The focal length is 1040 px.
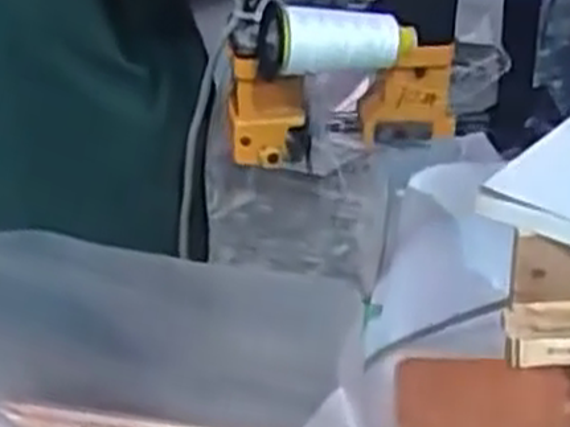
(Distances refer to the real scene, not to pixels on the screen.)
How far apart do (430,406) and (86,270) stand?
0.231m

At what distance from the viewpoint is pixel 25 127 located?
3.374 feet

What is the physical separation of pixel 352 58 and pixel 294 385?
10.77 inches

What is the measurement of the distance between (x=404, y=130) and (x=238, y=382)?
1.104 ft

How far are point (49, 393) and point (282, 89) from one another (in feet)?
1.056

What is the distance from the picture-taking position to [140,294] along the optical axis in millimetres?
652

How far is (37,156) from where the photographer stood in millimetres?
1041

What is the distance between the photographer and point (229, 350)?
671 mm

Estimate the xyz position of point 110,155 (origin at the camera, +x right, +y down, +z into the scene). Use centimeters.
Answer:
(-17.5, -5.9, 105.0)

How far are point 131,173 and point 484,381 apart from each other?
50.9 centimetres

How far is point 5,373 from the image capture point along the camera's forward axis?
0.717m

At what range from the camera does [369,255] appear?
1.079 metres

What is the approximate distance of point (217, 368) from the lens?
685mm

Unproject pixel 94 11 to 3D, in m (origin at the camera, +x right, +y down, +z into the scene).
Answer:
(-0.181, -0.193, 0.994)

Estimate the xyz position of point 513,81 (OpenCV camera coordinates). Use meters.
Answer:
(0.404, -0.233, 1.816)

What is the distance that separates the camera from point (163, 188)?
107.5 cm

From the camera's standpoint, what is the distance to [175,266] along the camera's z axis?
24.75 inches
